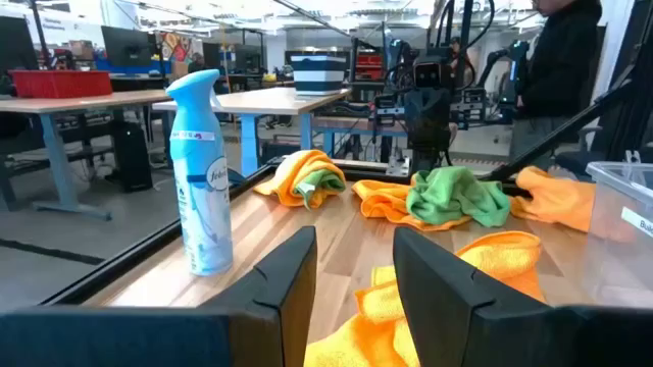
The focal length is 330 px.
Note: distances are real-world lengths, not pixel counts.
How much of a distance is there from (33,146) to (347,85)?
2615mm

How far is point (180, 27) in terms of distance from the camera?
175.57 inches

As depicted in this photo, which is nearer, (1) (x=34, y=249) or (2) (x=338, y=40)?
(1) (x=34, y=249)

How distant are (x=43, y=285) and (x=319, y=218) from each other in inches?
77.30

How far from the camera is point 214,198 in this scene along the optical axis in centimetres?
38.3

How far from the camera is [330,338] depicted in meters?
0.276

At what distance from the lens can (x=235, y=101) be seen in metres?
1.801

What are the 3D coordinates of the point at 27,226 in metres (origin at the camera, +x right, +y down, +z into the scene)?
(-2.204, 0.297, 2.388)

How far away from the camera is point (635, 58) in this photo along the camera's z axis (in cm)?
56.9

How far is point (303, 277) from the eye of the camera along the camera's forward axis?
76mm

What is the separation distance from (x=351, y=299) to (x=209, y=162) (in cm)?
22.2

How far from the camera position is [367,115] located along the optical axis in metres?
2.072

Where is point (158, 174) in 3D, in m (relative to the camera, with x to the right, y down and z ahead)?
(-1.864, -0.126, 3.608)

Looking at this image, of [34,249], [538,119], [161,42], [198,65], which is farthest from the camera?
[198,65]

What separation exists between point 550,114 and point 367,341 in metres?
1.690

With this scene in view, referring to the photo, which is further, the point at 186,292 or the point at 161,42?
the point at 161,42

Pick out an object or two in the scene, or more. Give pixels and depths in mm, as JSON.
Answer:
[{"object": "pale blue spray bottle", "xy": [199, 173], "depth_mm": 367}]

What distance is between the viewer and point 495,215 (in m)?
0.554
